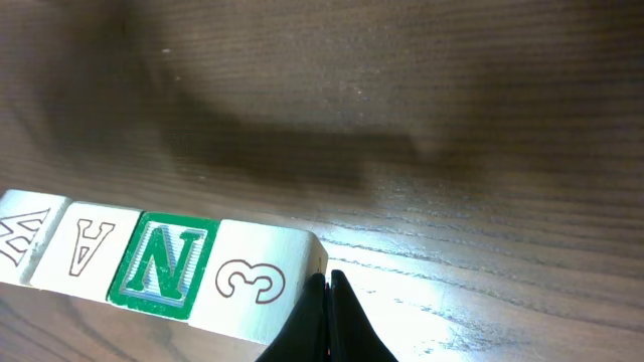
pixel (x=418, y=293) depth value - 15 cm
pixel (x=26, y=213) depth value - 11 cm
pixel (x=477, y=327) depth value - 14 cm
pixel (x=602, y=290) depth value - 12 cm
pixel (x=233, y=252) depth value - 9 cm
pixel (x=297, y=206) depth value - 16 cm
